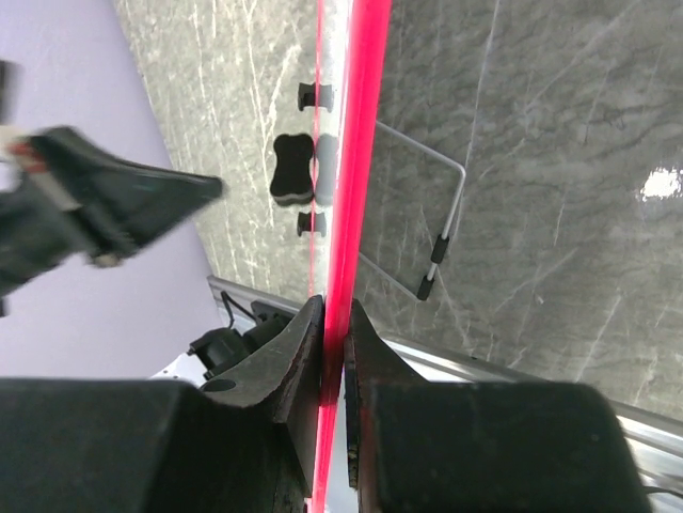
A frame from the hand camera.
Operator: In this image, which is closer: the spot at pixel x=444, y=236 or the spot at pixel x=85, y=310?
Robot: The spot at pixel x=444, y=236.
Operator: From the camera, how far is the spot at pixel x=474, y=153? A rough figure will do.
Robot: 308 millimetres.
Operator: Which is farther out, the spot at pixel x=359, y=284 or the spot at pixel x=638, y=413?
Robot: The spot at pixel x=359, y=284.
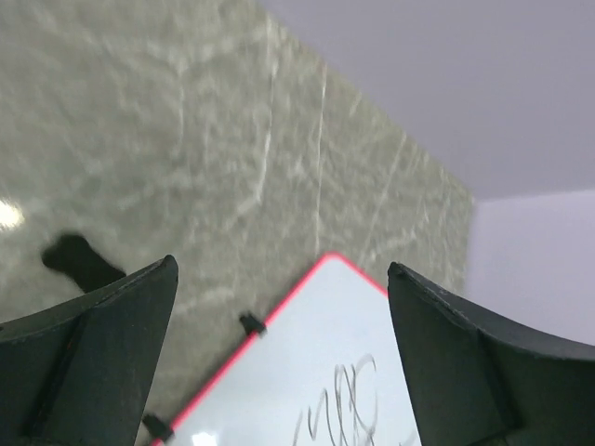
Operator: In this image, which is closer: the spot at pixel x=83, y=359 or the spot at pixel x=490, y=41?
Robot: The spot at pixel x=83, y=359.
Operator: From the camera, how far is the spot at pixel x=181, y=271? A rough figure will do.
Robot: 414 millimetres.
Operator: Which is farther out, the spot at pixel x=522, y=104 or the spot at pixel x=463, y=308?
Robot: The spot at pixel x=522, y=104.
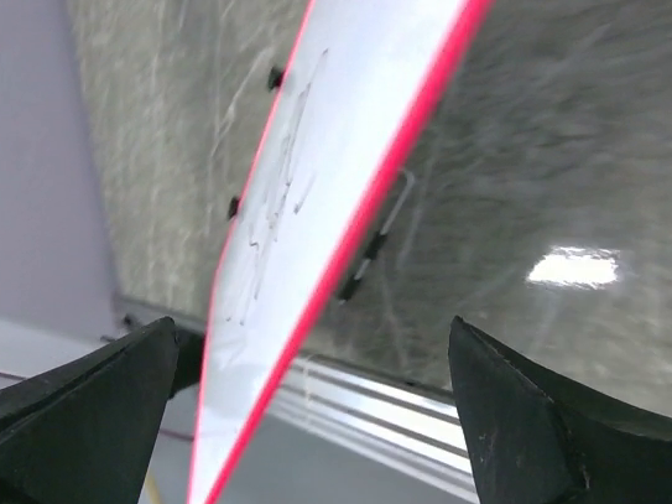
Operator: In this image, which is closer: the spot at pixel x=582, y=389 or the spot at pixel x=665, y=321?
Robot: The spot at pixel x=582, y=389.
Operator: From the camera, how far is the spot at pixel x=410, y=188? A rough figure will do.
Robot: 401 millimetres.
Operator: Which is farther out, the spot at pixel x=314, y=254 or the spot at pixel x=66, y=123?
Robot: The spot at pixel x=66, y=123.
